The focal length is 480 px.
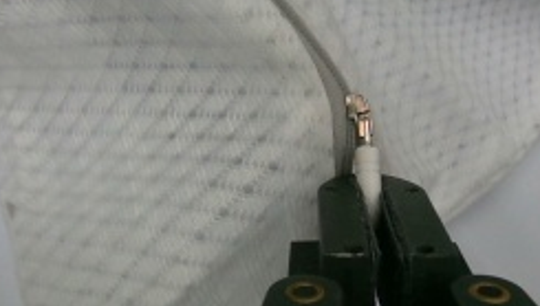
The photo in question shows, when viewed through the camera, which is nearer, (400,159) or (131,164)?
(131,164)

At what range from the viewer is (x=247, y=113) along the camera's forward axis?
0.12m

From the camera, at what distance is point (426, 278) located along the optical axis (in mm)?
71

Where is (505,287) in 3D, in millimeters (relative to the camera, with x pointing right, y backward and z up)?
(34, -65, -20)

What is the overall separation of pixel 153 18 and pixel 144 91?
2.0 cm

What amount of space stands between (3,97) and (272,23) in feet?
0.26

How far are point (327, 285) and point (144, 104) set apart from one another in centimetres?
8.8

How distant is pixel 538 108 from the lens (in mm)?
189

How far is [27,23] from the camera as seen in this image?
14.5 cm

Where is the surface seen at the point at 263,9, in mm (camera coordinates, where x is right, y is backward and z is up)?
(-1, -123, 36)

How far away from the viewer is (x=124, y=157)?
0.455 ft

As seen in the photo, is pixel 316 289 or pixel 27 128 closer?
pixel 316 289

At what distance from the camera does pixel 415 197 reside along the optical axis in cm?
9.3

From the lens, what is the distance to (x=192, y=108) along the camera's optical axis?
0.434 feet

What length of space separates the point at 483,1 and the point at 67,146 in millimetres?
162

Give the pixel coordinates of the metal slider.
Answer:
[360,119]

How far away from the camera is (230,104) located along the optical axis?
120 mm
